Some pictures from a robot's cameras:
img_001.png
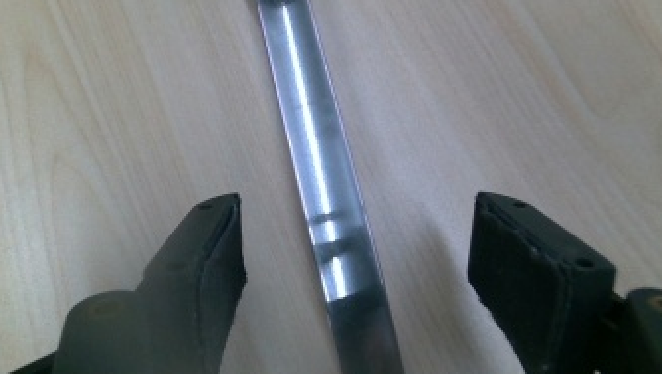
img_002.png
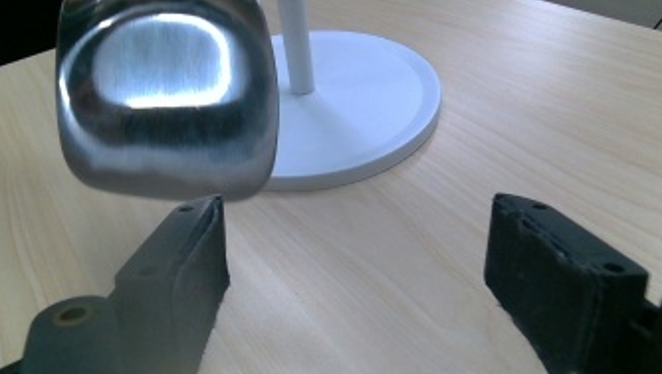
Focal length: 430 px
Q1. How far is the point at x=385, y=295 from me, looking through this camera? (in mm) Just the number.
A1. 209

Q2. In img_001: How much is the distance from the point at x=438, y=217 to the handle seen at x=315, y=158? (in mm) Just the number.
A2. 41

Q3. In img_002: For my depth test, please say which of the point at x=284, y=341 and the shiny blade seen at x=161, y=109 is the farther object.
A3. point at x=284, y=341

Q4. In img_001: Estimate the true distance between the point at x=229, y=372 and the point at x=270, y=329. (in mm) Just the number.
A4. 17

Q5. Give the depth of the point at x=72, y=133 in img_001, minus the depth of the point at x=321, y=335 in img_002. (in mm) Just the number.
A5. -58

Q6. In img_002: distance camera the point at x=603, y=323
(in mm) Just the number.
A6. 71

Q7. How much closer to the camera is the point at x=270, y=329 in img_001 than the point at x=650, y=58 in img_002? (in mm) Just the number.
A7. 234

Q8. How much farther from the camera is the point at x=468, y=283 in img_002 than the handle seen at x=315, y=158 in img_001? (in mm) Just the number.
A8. 79

